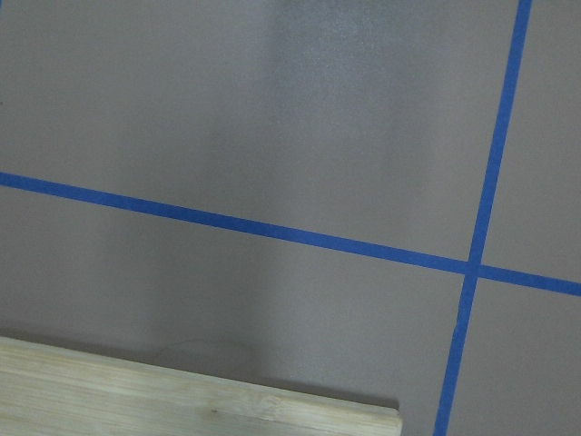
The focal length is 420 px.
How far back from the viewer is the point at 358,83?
1.055 feet

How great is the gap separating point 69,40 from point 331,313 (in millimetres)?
290

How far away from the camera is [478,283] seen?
32.2 cm

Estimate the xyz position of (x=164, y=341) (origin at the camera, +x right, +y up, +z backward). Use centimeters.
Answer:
(-9.7, -9.5, -32.1)

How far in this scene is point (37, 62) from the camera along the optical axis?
0.321 m

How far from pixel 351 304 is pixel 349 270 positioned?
0.026 m

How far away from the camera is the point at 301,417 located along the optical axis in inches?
11.98

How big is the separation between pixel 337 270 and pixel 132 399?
6.95 inches

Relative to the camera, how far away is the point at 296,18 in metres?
0.322

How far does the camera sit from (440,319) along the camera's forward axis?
0.321 metres

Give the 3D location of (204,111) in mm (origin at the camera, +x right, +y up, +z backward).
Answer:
(-66, 81, -321)

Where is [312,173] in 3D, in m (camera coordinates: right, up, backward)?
(0.016, 0.033, -0.321)

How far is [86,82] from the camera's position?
0.321m

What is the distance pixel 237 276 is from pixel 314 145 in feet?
0.381

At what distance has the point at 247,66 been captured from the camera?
32.1 centimetres

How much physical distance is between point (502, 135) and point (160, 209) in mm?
268

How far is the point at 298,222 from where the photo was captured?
321mm

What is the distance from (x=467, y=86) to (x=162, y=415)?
33.4 cm
